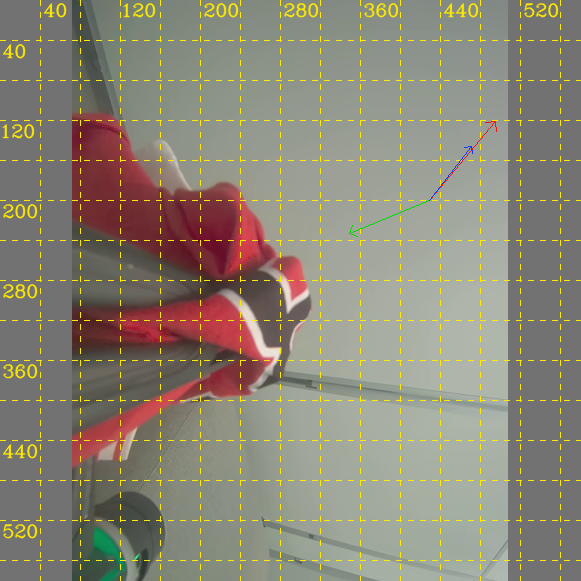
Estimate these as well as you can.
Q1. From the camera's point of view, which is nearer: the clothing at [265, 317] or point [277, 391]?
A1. the clothing at [265, 317]

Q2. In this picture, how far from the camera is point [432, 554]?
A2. about 110.0 centimetres

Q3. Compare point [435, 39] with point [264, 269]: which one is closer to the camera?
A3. point [264, 269]

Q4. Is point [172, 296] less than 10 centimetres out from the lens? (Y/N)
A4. Y

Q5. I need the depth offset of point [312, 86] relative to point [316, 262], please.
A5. about -15.2 centimetres

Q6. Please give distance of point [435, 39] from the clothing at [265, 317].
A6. about 63.6 centimetres

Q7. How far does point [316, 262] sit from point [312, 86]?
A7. about 33.9 centimetres

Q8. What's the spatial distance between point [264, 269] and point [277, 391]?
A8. about 96.6 centimetres

